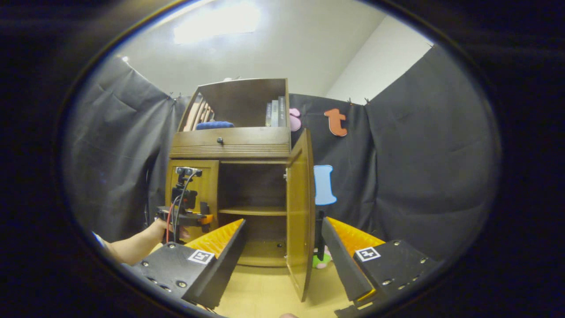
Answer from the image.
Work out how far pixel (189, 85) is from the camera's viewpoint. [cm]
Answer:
183.1 cm, roughly.
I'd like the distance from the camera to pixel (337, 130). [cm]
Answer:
Its depth is about 105.4 cm.
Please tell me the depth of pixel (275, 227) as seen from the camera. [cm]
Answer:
Somewhere near 80.2 cm.
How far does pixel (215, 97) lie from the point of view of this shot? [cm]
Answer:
Around 82.5 cm.
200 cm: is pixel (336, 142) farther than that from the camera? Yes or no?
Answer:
No
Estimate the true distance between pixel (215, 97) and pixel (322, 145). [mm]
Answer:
I'd say 891 mm.
